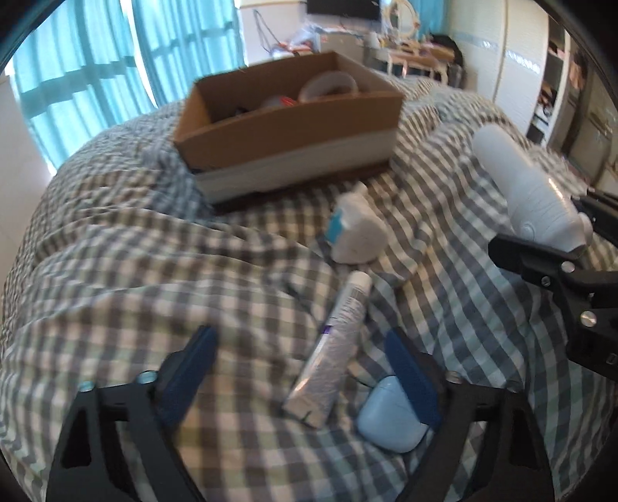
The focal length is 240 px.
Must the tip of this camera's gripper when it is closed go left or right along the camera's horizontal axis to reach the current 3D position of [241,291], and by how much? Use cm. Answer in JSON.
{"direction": "left", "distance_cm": 3.9}

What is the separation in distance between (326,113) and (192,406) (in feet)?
0.734

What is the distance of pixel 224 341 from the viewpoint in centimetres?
11.7

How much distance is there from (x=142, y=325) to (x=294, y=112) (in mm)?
185

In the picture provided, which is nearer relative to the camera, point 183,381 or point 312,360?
point 183,381

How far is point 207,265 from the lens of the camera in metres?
0.171

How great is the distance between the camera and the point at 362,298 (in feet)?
0.532

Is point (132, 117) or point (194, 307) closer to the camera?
point (194, 307)

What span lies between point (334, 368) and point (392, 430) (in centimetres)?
5.8

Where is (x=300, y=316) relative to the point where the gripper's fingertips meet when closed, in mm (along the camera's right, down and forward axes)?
(1, 0, 26)

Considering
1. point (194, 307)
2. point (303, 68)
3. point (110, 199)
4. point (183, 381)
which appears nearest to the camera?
point (183, 381)

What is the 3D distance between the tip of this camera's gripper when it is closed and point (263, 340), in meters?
0.022

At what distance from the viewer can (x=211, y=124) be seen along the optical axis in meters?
0.293

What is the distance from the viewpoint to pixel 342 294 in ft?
0.547

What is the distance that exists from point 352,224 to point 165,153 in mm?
300

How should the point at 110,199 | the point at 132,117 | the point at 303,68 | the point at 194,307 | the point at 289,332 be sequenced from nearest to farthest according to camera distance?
the point at 194,307
the point at 289,332
the point at 110,199
the point at 303,68
the point at 132,117

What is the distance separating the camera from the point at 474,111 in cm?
27.9

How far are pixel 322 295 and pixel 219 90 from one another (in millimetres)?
319

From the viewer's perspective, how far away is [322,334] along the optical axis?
0.457 feet

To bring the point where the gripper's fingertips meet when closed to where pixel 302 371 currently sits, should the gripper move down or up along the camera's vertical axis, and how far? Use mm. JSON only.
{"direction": "down", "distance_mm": 25}

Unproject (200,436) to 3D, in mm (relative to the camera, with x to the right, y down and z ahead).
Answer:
(-44, 76, 77)

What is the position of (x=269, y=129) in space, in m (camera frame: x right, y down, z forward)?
(-0.025, -0.112, 0.173)

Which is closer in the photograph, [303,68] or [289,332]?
[289,332]

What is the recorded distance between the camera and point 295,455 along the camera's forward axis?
0.086 m

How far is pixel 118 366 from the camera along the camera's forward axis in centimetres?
8.2

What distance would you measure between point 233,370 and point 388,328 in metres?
0.114

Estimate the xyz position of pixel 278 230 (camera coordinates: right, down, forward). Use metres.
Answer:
(-0.019, -0.031, 0.218)
